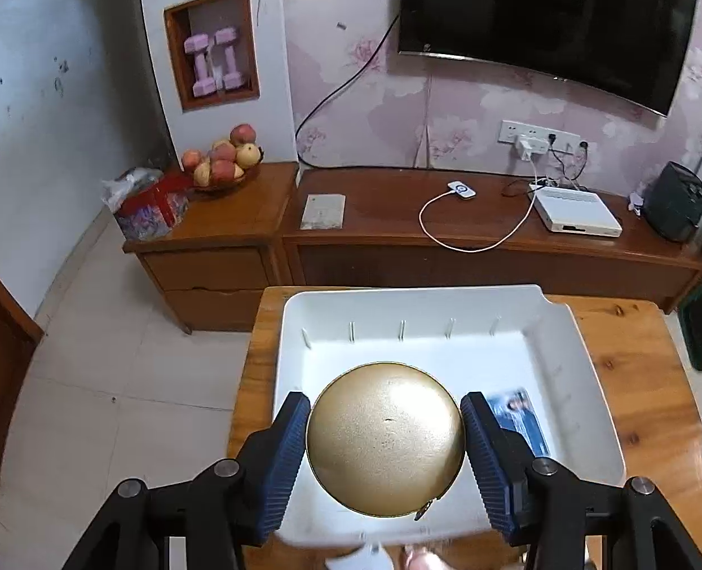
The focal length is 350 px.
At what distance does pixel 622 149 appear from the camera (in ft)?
3.35

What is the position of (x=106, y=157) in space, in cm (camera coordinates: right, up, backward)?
(-160.9, 86.0, -173.5)

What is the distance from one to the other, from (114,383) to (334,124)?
50.44 inches

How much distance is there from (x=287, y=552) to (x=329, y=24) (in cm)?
122.3

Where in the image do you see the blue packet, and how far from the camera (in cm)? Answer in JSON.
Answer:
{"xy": [520, 420], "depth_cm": 30.2}

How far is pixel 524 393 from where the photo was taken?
0.32 meters

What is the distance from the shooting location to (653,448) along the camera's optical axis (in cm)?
27.8

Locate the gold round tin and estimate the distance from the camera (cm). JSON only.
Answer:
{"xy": [385, 445], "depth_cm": 9.3}

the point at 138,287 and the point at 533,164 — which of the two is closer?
the point at 533,164

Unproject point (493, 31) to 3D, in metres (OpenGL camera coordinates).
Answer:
(0.398, 0.777, -0.770)

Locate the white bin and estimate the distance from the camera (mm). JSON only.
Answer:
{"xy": [579, 341], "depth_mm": 306}

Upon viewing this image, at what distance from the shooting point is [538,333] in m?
0.39

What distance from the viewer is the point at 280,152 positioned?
1100 millimetres

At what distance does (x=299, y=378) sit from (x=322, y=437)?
0.911 feet

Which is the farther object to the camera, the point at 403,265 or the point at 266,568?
the point at 403,265

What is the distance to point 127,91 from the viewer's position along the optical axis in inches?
69.14

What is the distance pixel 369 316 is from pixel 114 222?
84.47 inches

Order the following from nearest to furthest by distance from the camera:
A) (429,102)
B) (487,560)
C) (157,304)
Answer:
(487,560) → (429,102) → (157,304)

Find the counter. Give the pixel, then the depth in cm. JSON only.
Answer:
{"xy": [647, 420], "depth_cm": 30.6}

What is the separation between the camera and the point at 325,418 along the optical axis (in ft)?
0.33

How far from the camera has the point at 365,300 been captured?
36.7cm
